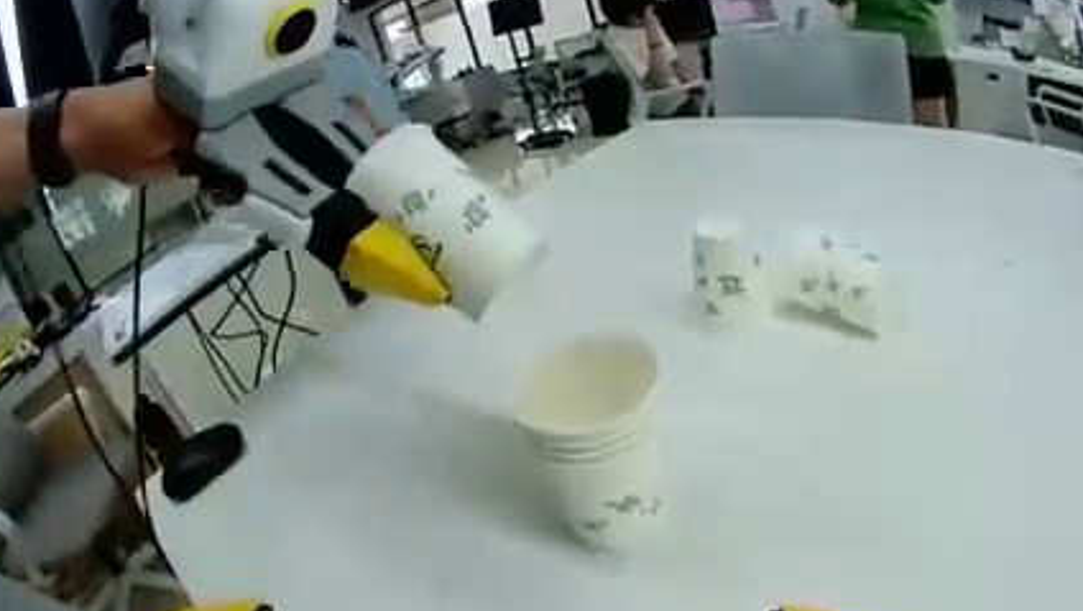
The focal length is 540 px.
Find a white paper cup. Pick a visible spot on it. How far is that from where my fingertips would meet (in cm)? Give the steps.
Where the fingertips would meet: pixel (561, 572), depth ≈ 12.8 cm
White paper cup: pixel (407, 177), depth ≈ 22.2 cm
Forward = object depth - fingertip depth = 22.2 - 12.8 = 9.4 cm
Right of the fingertips ≈ -5.9 cm
Down from the fingertips ≈ -13.2 cm
Straight-line distance = √(forward² + right² + down²) = √(9.4² + (-5.9)² + (-13.2)²) = 17.2 cm
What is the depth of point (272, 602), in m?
0.298
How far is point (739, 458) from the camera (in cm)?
30.0
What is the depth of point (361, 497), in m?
0.364
